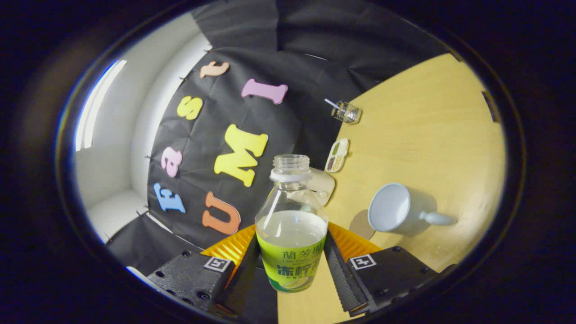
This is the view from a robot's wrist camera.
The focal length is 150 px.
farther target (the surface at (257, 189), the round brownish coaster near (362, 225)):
surface at (257, 189)
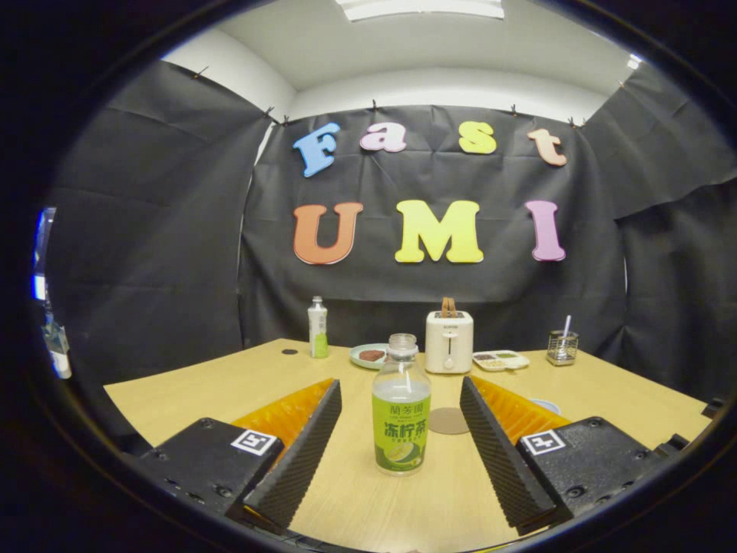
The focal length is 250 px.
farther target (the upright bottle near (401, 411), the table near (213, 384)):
table
